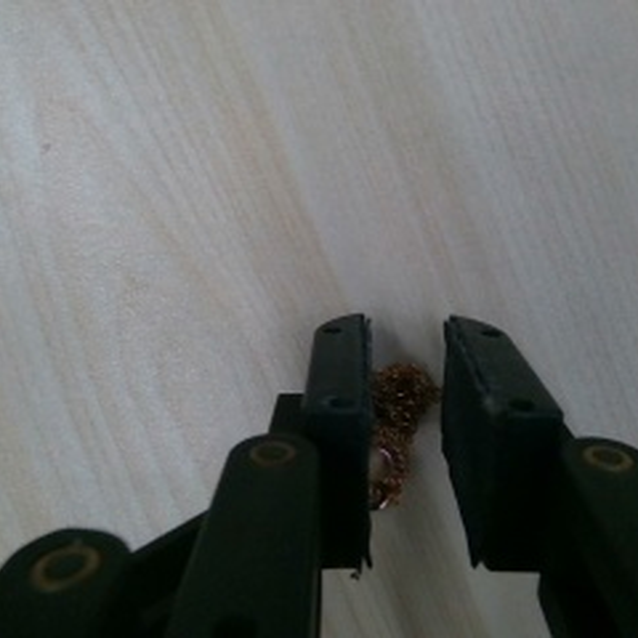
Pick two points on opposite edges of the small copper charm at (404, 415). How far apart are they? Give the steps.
True size ≈ 2.4 cm
Edges: (402, 485), (406, 366)
Size in the image = √((406 − 402)² + (485 − 366)²) = 119 px
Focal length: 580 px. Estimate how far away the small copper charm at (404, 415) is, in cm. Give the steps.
Depth = focal length × true size / size in the image = 580 × 2.4 / 119 = 11.7 cm
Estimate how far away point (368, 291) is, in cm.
11.3
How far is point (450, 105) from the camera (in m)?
0.11
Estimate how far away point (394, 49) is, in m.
0.11
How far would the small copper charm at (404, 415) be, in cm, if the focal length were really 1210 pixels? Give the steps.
Depth = focal length × true size / size in the image = 1210 × 2.4 / 119 = 24.4 cm
